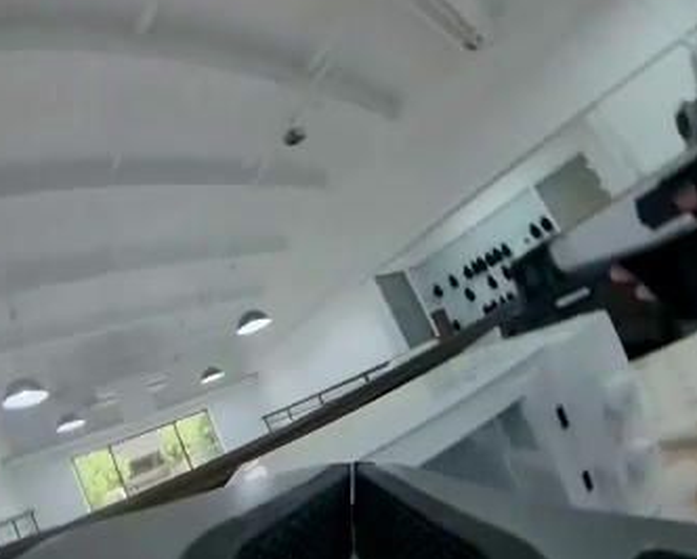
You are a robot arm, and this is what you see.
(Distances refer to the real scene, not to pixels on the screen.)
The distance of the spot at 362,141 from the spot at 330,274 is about 206 cm.
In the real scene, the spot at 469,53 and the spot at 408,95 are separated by 87 cm, point to point.
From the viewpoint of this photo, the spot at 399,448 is 23 cm away.
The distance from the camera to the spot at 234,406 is 661 cm.
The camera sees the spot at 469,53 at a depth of 299 cm.
